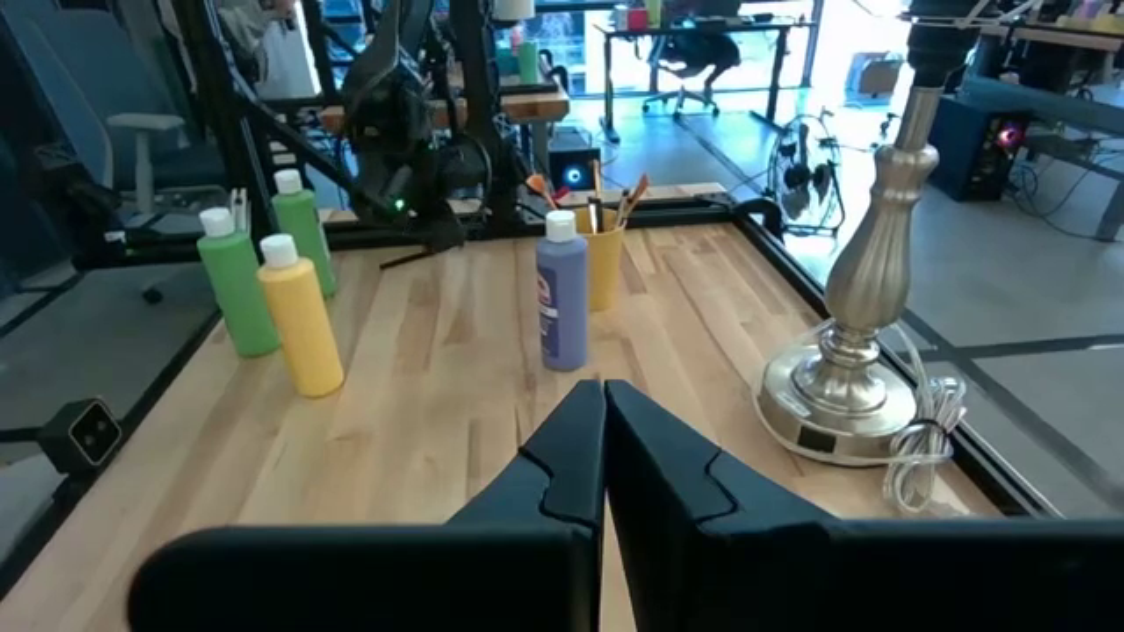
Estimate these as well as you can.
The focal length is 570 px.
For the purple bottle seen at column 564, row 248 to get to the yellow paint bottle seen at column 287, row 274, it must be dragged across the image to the left.
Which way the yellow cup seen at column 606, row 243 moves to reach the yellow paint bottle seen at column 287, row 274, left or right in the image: left.
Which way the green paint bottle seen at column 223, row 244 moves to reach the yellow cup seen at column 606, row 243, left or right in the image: right.
